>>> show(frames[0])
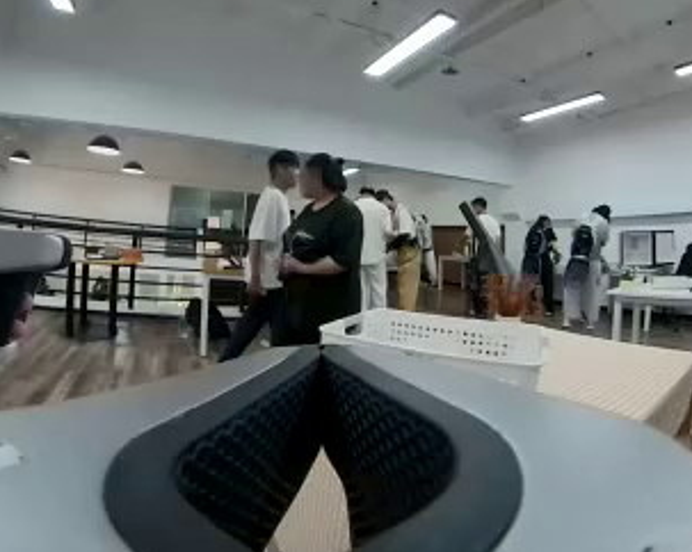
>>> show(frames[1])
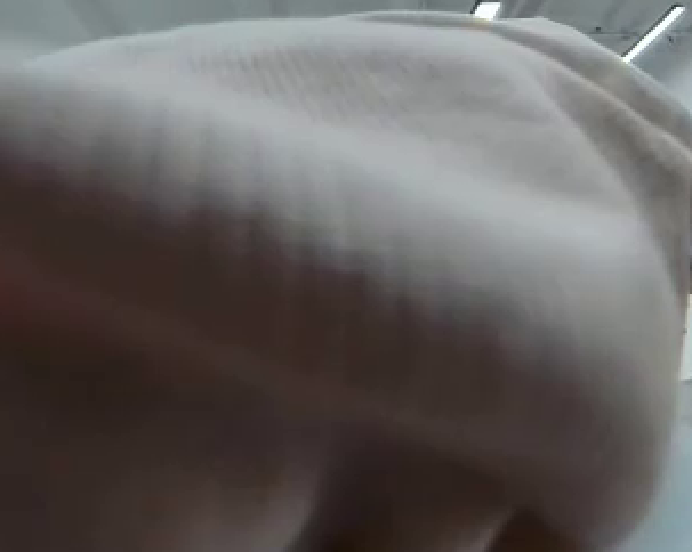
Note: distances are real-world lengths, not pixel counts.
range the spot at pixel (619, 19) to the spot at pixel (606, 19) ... 0.9 ft
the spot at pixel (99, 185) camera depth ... 0.2 ft
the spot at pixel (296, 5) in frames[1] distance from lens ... 8.1 ft
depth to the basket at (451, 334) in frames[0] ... 2.5 ft
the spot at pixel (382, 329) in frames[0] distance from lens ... 2.6 ft
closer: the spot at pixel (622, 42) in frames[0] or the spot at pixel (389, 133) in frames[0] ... The spot at pixel (622, 42) in frames[0]
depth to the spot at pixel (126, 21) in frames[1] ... 7.0 ft
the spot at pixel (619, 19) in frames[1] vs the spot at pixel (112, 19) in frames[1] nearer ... The spot at pixel (112, 19) in frames[1]
